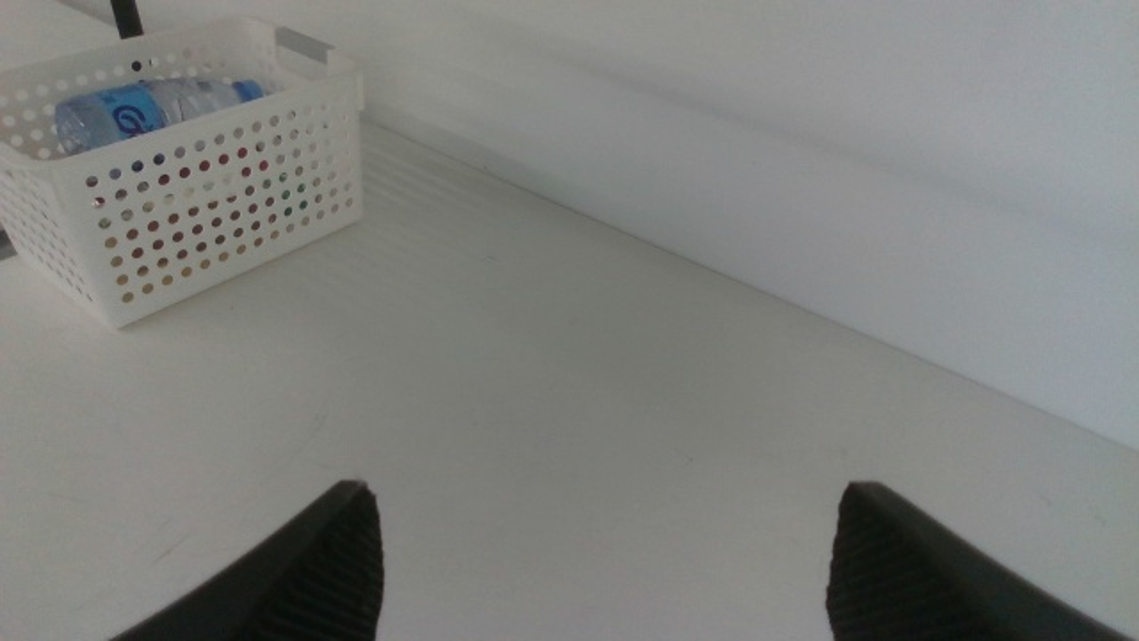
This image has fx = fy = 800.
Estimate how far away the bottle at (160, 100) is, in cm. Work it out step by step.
Physical size ≈ 14.6 cm
Edge pixels: (58, 130), (224, 83)
Size in pixels = √((224 − 58)² + (130 − 83)²) = 173 px
Depth = focal length × physical size / size in pixels = 800 × 14.6 / 173 = 67.5 cm
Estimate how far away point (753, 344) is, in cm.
62.5
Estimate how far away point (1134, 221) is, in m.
0.482
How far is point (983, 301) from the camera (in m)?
0.567
